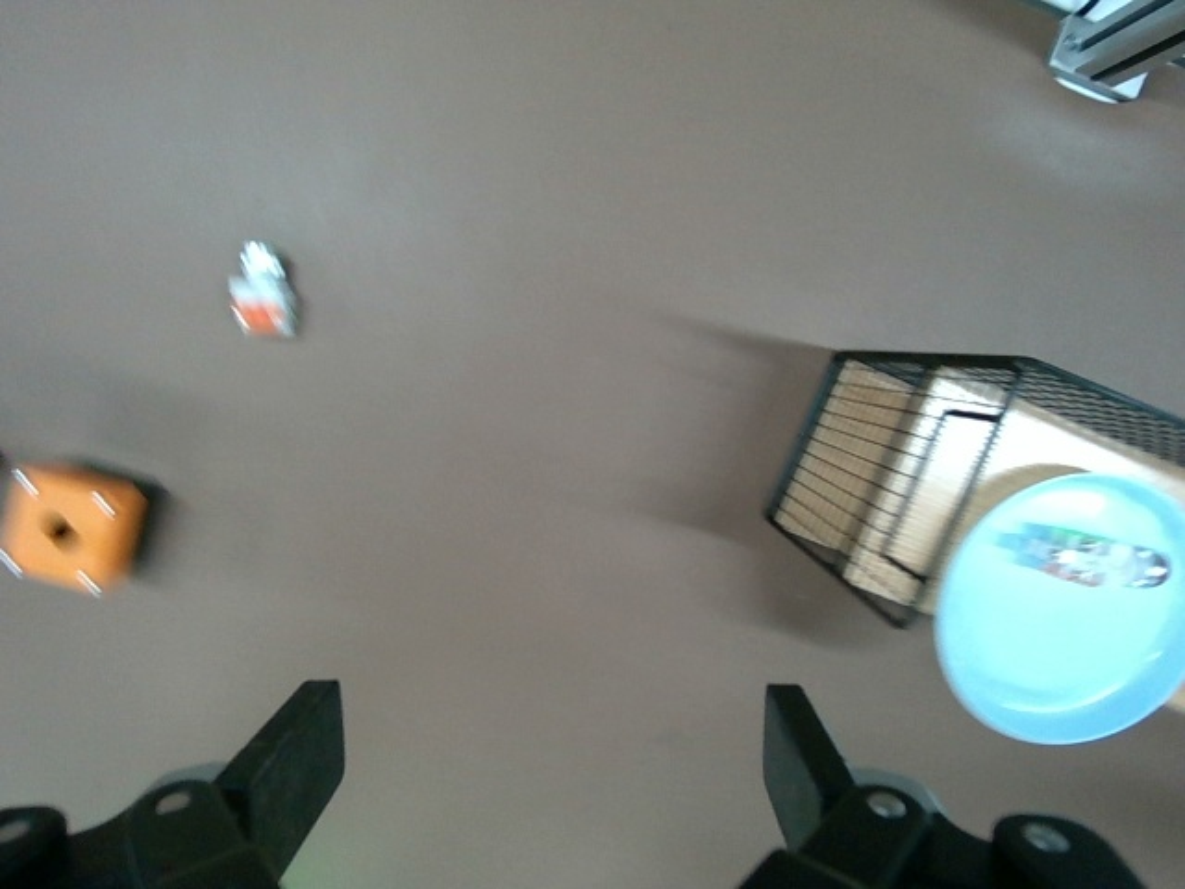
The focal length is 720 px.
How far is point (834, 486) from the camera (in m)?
0.551
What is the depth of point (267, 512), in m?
0.606
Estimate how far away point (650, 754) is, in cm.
65.7
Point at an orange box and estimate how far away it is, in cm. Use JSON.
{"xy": [71, 528], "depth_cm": 54.9}
